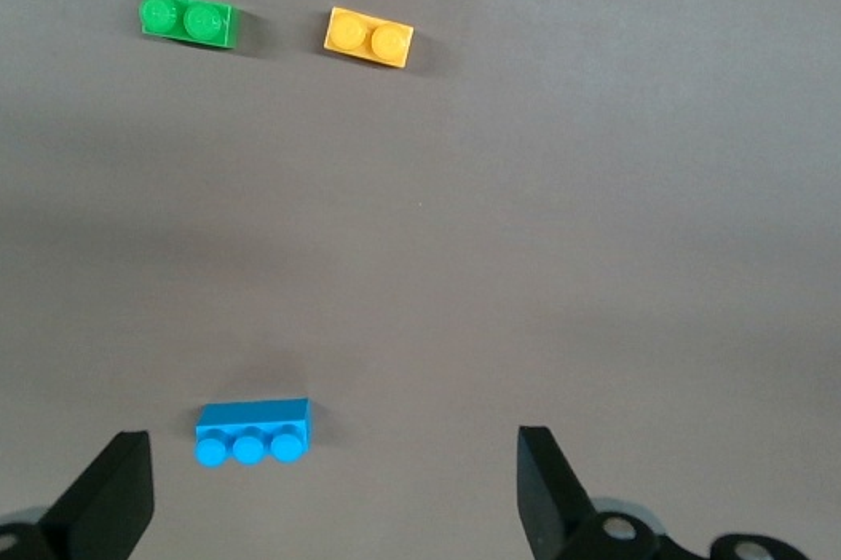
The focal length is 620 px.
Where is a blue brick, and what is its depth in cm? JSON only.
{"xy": [254, 433], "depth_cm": 52.3}
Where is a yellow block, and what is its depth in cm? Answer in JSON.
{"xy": [369, 34], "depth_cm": 45.6}
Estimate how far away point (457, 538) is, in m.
0.597
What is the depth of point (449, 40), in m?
0.495
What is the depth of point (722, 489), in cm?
59.2
